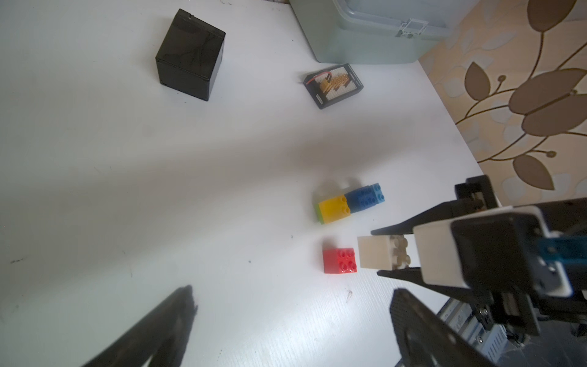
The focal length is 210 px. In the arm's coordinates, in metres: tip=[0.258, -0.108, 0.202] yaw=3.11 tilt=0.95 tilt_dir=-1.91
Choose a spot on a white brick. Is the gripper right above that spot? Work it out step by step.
White brick: pixel (375, 257)
Spot straight below the gripper: (233, 286)
Error right in the image ≈ 0.125 m
Error up in the image ≈ 0.026 m
Image right, in the arm's axes = (cos(yaw), sin(yaw)) = (cos(3.11), sin(3.11)) = (-1.000, 0.032)
Image up, in the arm's axes = (-sin(yaw), cos(yaw)) = (-0.032, -1.000)
Move = error right * image right + error up * image up = 0.125 * (-1.000, 0.032) + 0.026 * (-0.032, -1.000) = (-0.126, -0.022) m
New position = tip + move = (0.258, -0.108) + (-0.126, -0.022) = (0.132, -0.130) m
Length of the move = sqrt((-0.126)^2 + (-0.022)^2) = 0.128 m
Lined up (within 0.02 m)? 0.128 >= 0.02, so no
